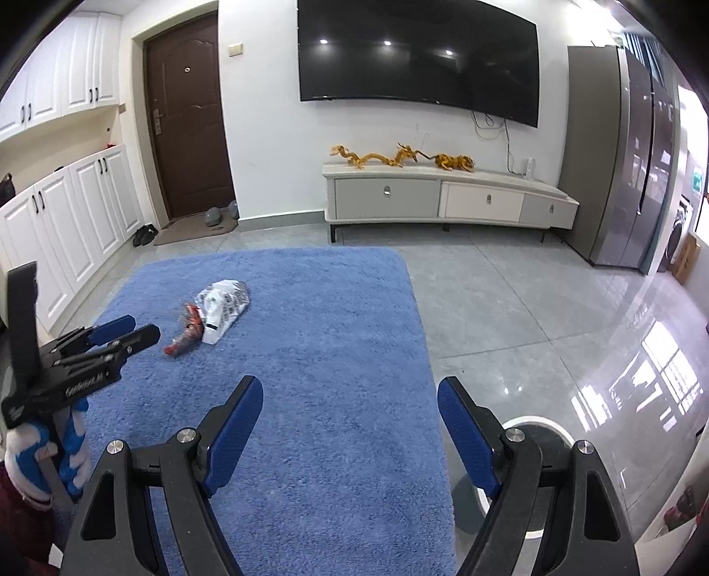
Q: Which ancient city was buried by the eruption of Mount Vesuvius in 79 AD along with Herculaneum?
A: Pompeii
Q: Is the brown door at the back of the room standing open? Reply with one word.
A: No
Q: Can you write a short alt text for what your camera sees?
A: A gripper reaches over a blue rug with crumpled wrappers on it in a living room with a wall-mounted TV.
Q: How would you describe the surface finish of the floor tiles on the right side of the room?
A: Glossy and reflective
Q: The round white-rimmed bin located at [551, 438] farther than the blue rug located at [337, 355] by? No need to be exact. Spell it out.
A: nine centimetres
